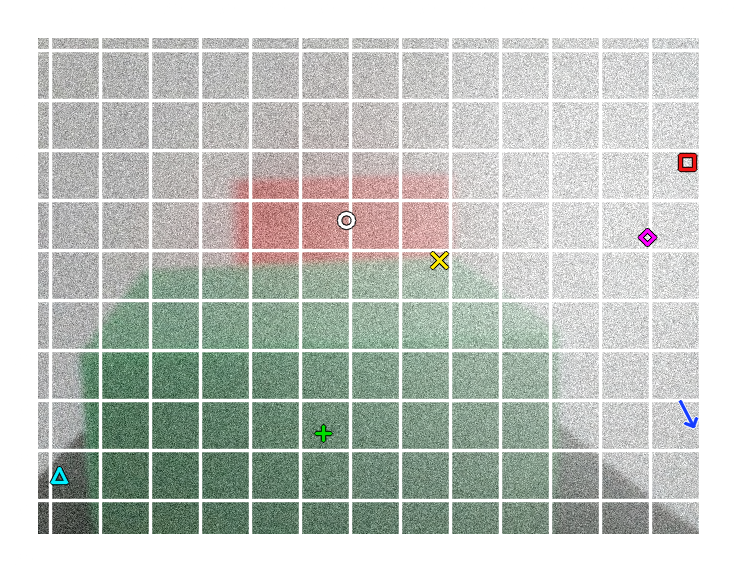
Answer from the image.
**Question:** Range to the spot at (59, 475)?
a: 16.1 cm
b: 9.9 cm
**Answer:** b

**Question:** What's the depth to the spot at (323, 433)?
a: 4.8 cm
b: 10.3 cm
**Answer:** b

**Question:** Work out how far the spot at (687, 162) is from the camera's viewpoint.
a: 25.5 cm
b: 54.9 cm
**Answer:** a

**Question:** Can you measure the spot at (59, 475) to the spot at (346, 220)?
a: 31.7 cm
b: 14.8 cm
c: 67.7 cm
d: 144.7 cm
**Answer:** b

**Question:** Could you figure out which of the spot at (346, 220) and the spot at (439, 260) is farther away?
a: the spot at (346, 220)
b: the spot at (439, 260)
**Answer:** a

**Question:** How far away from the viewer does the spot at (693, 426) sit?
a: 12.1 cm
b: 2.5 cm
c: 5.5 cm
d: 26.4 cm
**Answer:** d

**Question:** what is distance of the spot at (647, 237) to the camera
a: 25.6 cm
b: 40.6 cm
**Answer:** a

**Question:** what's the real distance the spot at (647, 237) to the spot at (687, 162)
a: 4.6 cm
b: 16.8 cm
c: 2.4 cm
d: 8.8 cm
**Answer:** c

